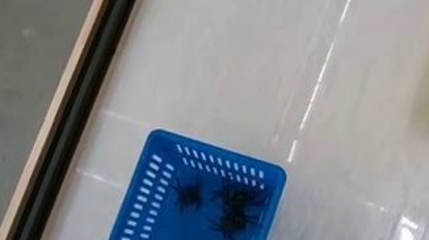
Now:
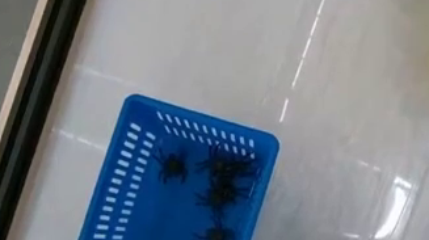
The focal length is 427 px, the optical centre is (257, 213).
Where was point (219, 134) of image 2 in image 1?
[232, 166]
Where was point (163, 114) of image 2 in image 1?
[182, 147]
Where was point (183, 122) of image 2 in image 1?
[199, 155]
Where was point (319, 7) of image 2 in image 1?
[324, 56]
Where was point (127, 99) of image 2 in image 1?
[151, 133]
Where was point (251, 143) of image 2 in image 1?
[261, 174]
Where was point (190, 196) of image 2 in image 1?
[204, 222]
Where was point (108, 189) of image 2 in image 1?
[130, 213]
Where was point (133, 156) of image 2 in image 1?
[153, 185]
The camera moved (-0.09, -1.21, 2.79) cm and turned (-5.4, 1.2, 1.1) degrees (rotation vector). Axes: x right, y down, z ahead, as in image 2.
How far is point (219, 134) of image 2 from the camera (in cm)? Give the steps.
Same point in image 1: (232, 166)
Lens distortion: small
Corrected for the turn = (232, 166) rotated by (5.4, -1.2, -1.1) degrees = (221, 125)
Parallax in y = 125 − 134 = -9 px, too small to triangulate
Depth ≈ 30.7 cm
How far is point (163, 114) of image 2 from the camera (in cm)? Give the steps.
Same point in image 1: (182, 147)
Lens distortion: small
Corrected for the turn = (182, 147) rotated by (5.4, -1.2, -1.1) degrees = (170, 106)
Parallax in y = 106 − 114 = -8 px, too small to triangulate
Depth ≈ 30.4 cm
